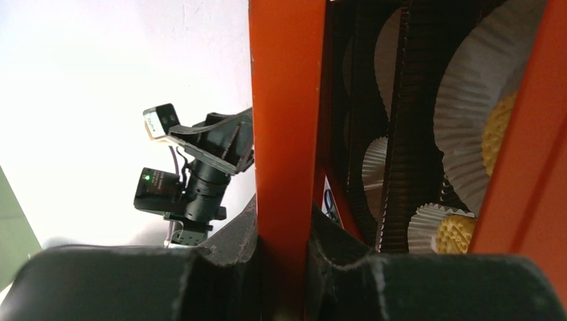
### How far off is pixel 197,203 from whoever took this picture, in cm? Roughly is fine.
That's 41 cm.

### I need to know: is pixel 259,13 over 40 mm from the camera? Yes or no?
yes

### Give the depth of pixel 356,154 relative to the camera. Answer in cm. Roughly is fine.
Estimated at 31 cm.

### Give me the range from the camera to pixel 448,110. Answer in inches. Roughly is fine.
Estimated at 6 in.

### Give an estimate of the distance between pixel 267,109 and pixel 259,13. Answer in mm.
Around 21 mm.

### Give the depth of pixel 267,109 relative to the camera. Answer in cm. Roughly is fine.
Around 7 cm.

